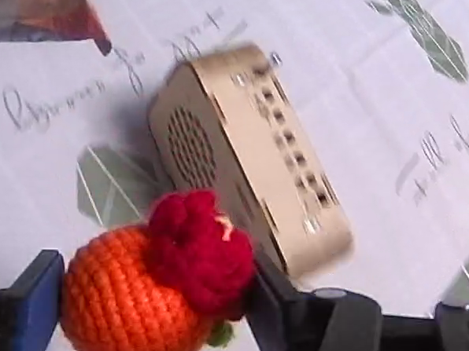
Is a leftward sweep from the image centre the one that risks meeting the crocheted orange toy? yes
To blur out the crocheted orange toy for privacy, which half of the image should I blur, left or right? left
